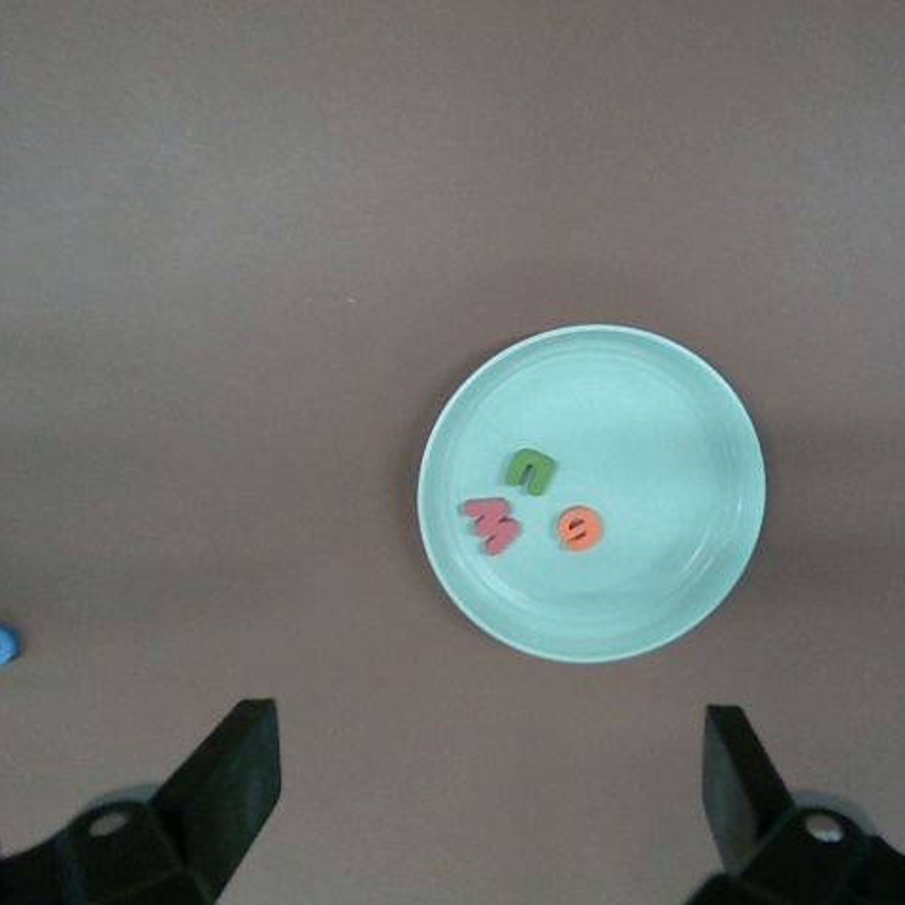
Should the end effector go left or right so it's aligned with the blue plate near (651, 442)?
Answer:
right
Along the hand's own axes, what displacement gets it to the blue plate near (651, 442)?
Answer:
right 0.075 m, up 0.037 m, forward 0.270 m
